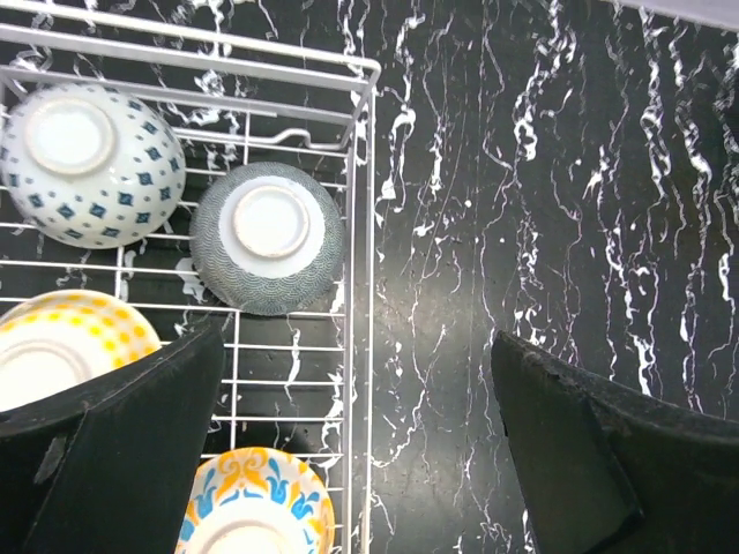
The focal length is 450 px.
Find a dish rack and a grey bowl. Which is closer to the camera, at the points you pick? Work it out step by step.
Dish rack: pixel (52, 43), depth ≈ 27.3 cm
Grey bowl: pixel (258, 294), depth ≈ 30.7 cm
Depths: 27.3 < 30.7
Closer: dish rack
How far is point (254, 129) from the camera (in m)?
0.399
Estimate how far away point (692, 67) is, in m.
0.514
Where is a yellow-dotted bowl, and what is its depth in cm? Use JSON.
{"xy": [65, 337], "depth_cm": 26.7}
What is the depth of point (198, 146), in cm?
38.7
